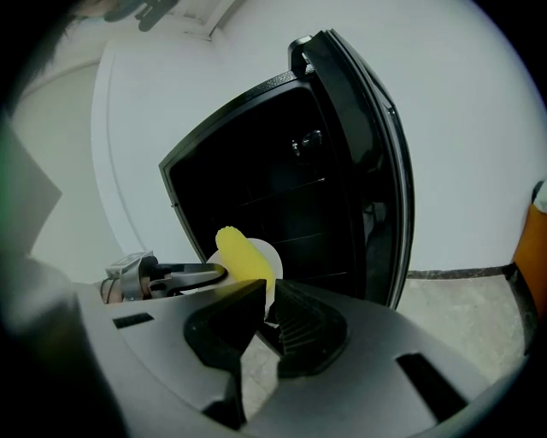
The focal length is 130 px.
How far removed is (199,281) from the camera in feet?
0.461

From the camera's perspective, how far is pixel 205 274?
14.7cm

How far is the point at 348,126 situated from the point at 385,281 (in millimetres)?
211

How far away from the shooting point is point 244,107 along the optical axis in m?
0.168

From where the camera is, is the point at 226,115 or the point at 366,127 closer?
the point at 366,127

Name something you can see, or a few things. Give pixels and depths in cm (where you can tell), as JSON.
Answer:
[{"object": "door", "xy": [379, 172], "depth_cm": 10.9}, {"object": "corn", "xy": [239, 253]}, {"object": "fridge", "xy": [283, 198]}]

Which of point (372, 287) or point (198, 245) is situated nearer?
point (372, 287)

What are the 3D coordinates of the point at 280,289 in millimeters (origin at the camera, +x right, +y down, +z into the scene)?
(5, 57, 94)

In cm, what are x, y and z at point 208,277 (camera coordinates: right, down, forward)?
(-8.4, 7.8, 14.6)

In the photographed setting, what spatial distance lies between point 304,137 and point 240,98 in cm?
12.6

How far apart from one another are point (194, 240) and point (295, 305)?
12.35 inches

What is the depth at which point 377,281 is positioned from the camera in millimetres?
151

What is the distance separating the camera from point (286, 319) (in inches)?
3.47

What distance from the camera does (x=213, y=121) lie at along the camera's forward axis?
18.9 centimetres

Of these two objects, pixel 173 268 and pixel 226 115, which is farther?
pixel 226 115

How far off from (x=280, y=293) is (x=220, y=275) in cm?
9.9

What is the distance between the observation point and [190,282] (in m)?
0.135

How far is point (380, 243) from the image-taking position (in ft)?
0.441
